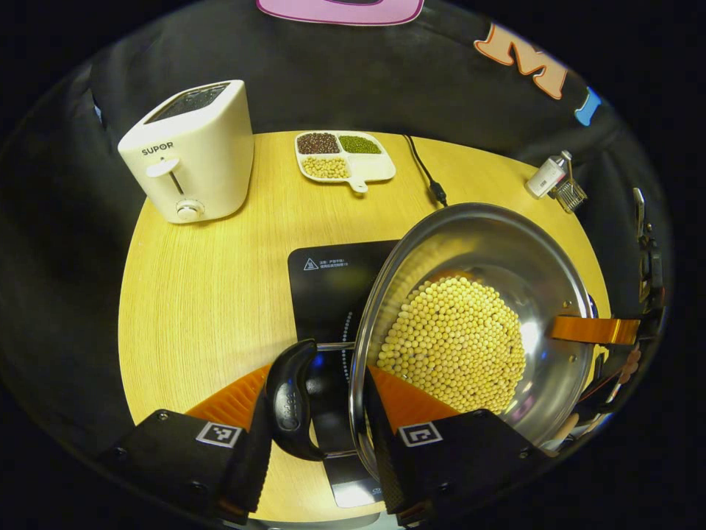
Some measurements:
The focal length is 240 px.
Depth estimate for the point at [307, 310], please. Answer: 19.9 centimetres
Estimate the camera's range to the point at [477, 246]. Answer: 19.6 centimetres
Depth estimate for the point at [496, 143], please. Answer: 46.5 centimetres
